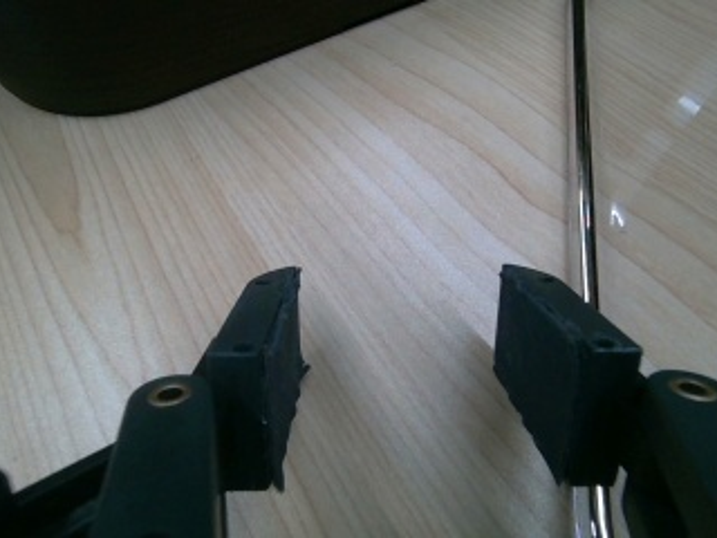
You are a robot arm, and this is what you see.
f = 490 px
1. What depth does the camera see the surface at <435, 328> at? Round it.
Approx. 11 cm.
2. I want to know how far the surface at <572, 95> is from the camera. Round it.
Approx. 16 cm.
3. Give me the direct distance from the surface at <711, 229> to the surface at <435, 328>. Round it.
Approx. 8 cm.
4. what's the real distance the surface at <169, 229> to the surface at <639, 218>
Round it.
Approx. 13 cm.
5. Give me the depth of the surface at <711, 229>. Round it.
Approx. 13 cm.
